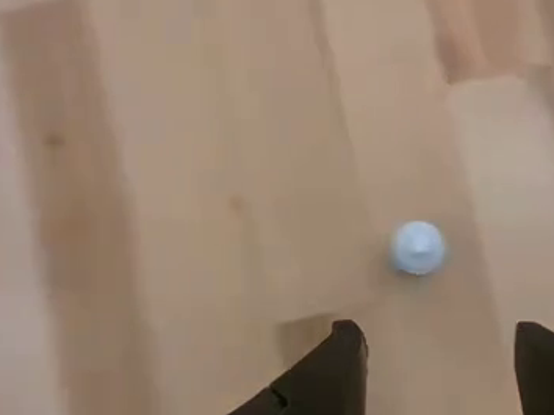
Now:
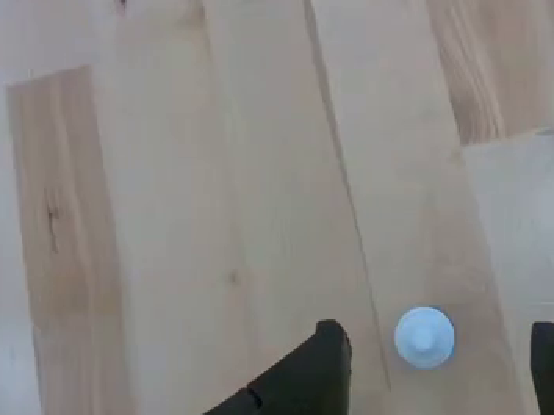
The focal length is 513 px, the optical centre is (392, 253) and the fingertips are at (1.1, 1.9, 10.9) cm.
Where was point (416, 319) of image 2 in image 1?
[413, 230]
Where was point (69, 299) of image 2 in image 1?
[74, 225]
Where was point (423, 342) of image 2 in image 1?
[420, 249]
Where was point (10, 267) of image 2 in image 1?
[12, 193]
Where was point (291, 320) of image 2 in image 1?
[293, 242]
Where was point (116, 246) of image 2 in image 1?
[119, 174]
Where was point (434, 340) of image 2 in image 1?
[429, 247]
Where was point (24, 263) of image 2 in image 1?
[25, 191]
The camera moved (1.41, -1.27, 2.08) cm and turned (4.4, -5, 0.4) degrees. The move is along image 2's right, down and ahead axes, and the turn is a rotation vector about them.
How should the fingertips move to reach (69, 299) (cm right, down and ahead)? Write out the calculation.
Match in image 1: (74, 225)
Lens distortion: small
Corrected for the turn = (74, 225) rotated by (-4.4, 5, -0.4) degrees = (133, 267)
Parallax in x = 133 - 69 = 64 px
Pixels from centre = 133 - 392 = -259 px
Depth = (focal length * move right - pixels from centre * move ahead) / parallax = (513 * 1.41 - (-259) * 2.08) / 64 = (723.33 - (-538.72)) / 64 = 1262.05 / 64 = 19.7 cm
Right of the camera ~ -12.6 cm
Down from the camera ~ 1.8 cm
From the fingertips = (right, down, depth) - fingertips = (-12.6, 1.8, 19.7) - (1.1, 1.9, 10.9) = (-13.7, -0.1, 8.8) cm
Is that point where the fingertips would close? no
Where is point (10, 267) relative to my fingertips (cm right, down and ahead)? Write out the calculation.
Match in image 1: (12, 193)
Lens distortion: small
Corrected for the turn = (12, 193) rotated by (-4.4, 5, -0.4) degrees = (79, 237)
Parallax in x = 79 - 10 = 69 px
Pixels from centre = 79 - 392 = -313 px
Depth = (focal length * move right - pixels from centre * move ahead) / parallax = (513 * 1.41 - (-313) * 2.08) / 69 = (723.33 - (-651.04)) / 69 = 1374.37 / 69 = 19.9 cm
Right of the camera ~ -15.1 cm
Down from the camera ~ 0.5 cm
From the fingertips = (right, down, depth) - fingertips = (-15.1, 0.5, 19.9) - (1.1, 1.9, 10.9) = (-16.2, -1.4, 9.0) cm
Is that point where the fingertips would close? no
